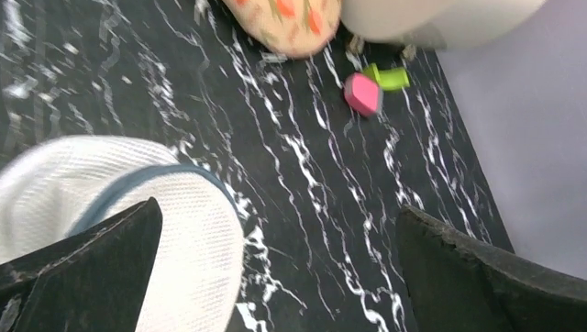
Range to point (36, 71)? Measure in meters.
0.294 meters
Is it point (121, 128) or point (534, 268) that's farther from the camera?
point (121, 128)
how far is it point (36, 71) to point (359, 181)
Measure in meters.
0.354 meters
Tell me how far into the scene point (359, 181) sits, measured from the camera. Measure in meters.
0.492 meters
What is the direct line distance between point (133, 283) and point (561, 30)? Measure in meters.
0.714 meters
